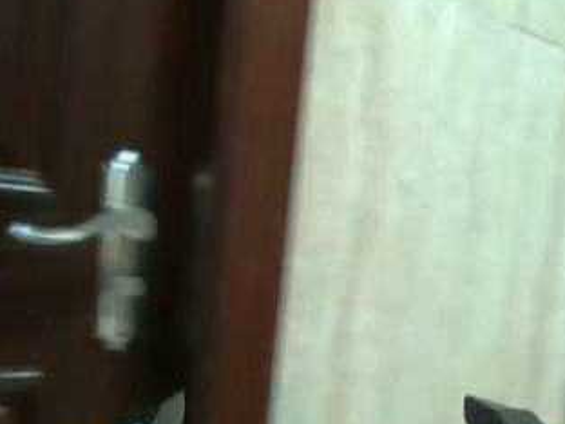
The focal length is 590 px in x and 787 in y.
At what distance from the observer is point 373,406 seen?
26.10 inches

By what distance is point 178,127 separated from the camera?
0.58m

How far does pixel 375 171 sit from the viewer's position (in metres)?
0.64

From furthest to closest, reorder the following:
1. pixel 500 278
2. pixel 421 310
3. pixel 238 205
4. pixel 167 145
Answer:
pixel 500 278 > pixel 421 310 > pixel 167 145 > pixel 238 205

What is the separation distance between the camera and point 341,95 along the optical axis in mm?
611

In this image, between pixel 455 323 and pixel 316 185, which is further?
pixel 455 323

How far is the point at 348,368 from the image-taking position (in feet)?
2.10

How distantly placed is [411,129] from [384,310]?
156 millimetres

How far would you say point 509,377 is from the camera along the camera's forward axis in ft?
2.53

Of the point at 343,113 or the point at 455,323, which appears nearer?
the point at 343,113

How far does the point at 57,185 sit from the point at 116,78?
0.10m

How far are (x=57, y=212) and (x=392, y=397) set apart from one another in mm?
391

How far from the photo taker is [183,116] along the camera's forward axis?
0.57 m

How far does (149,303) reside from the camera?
0.61 m

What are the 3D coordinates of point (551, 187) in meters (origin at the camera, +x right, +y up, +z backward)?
(0.363, 0.026, -0.782)

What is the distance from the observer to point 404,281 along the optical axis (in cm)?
67.0

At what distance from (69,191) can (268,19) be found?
0.754ft

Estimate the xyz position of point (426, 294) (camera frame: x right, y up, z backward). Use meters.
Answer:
(0.170, -0.072, -0.688)

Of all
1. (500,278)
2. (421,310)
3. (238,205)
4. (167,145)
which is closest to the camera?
(238,205)

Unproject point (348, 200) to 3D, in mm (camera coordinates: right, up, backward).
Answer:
(71, 10, -626)

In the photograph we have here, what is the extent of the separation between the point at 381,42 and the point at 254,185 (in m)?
0.20

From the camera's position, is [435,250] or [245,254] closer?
[245,254]

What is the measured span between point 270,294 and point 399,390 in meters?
0.21
